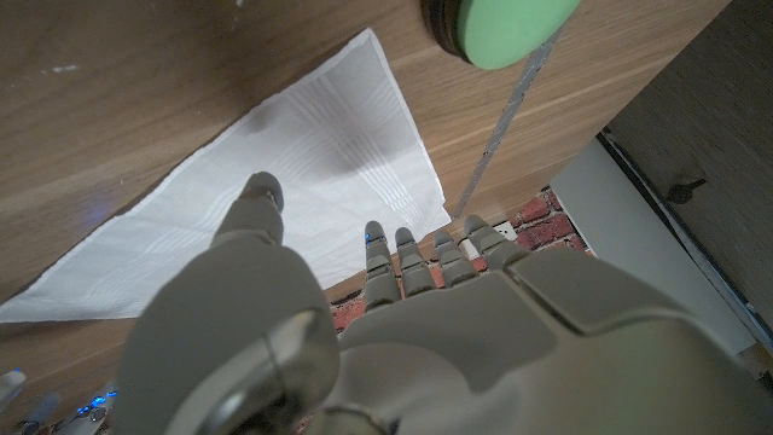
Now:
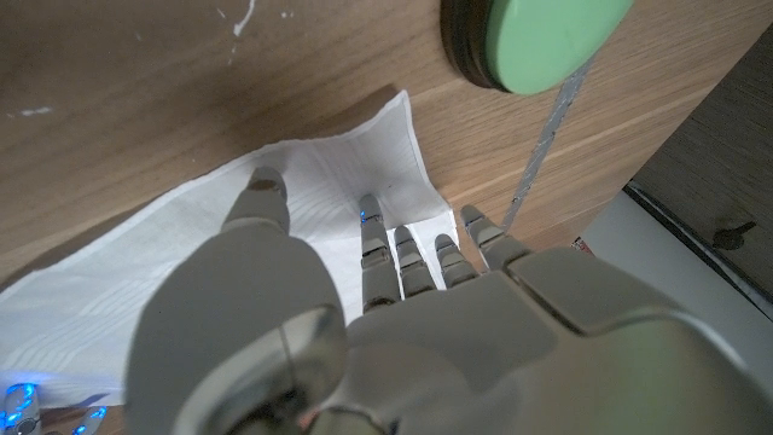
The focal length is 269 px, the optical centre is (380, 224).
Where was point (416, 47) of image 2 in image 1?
[399, 17]
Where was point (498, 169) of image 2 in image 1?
[471, 125]
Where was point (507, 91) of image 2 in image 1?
[475, 65]
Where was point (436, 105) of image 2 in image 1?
[415, 69]
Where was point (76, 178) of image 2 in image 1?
[98, 125]
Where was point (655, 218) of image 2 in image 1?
[622, 170]
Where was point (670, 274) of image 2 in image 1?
[624, 223]
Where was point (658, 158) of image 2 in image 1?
[637, 111]
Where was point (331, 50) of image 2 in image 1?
[322, 19]
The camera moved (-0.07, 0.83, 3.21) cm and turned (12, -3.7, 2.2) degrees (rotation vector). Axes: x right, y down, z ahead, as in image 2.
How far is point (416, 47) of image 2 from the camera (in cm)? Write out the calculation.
Same point in image 1: (399, 17)
Lens distortion: small, but non-square pixels can throw off triangulation
Estimated depth ≈ 13.3 cm
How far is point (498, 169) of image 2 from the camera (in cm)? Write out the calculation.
Same point in image 1: (471, 125)
Lens distortion: small, but non-square pixels can throw off triangulation
Estimated depth ≈ 24.2 cm
